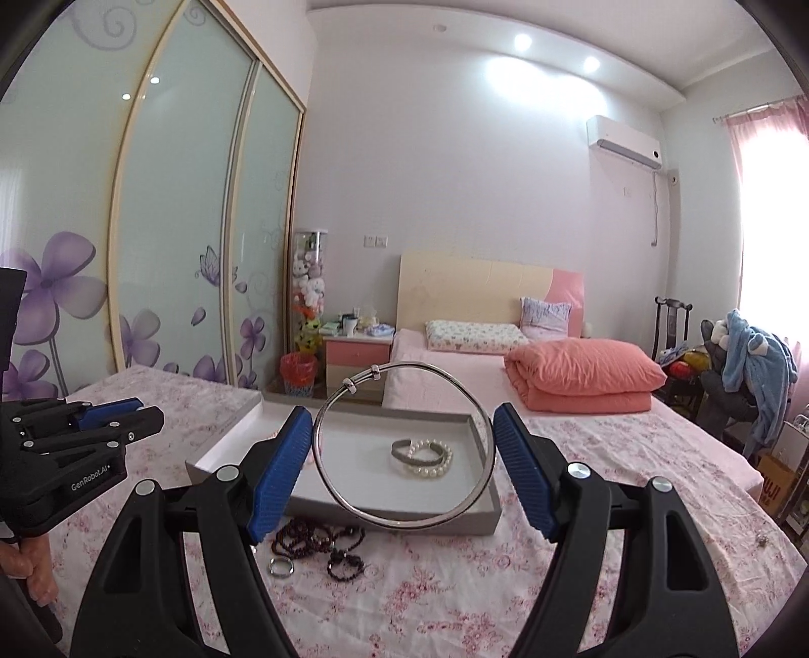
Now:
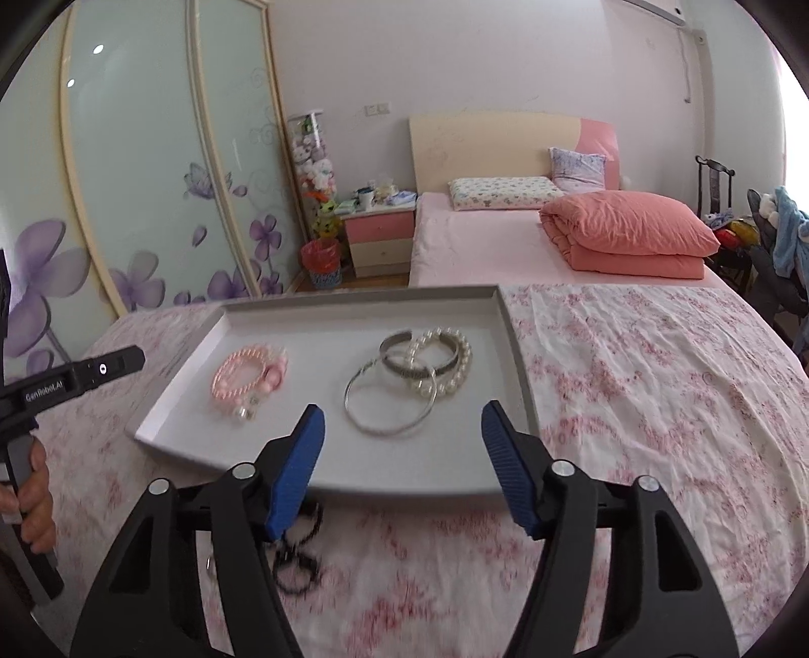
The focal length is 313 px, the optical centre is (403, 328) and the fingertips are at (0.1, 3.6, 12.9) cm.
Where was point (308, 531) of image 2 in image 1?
[353, 542]
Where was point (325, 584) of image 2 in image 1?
[367, 574]
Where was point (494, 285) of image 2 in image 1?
[467, 414]
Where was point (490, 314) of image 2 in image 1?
[464, 433]
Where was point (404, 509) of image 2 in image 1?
[416, 531]
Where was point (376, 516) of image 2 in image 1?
[397, 536]
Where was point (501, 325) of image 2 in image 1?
[472, 441]
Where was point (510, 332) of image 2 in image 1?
[479, 445]
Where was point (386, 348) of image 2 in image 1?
[394, 447]
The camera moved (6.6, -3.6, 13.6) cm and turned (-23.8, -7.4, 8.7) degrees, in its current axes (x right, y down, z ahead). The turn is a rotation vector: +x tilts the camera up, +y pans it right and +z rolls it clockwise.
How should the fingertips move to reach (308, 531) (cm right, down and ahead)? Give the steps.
Match in image 1: (353, 542)
Lens distortion: too large to triangulate
Estimated depth ≈ 15.4 cm
Right of the camera ≈ -5.8 cm
Down from the camera ≈ 12.3 cm
Offset = (right, down, depth) - fingertips = (-5.8, 12.3, 15.4) - (0.1, 3.6, 12.9) = (-5.9, 8.7, 2.5) cm
Between the fingers? no
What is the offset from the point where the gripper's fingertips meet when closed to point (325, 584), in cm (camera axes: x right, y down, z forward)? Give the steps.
Match in image 1: (367, 574)
Lens distortion: large, but it mostly cancels out here
Without the rotation = (367, 574) rotated by (23.8, 7.4, -8.7) degrees = (433, 408)
Shift in y = 408 - 584 = -176 px
Pixels from centre = 408 - 328 = 80 px
Depth = (focal length × move down - pixels from centre × move ahead) / shift = (313 × (-3.6) - 80 × 13.6) / (-176) = (-1126.8 - 1088) / (-176) = -2214.8 / (-176) = 12.6 cm
Right of the camera ≈ -4.3 cm
Down from the camera ≈ 14.2 cm
Offset = (right, down, depth) - fingertips = (-4.3, 14.2, 12.6) - (0.1, 3.6, 12.9) = (-4.4, 10.6, -0.3) cm
Between the fingers? no
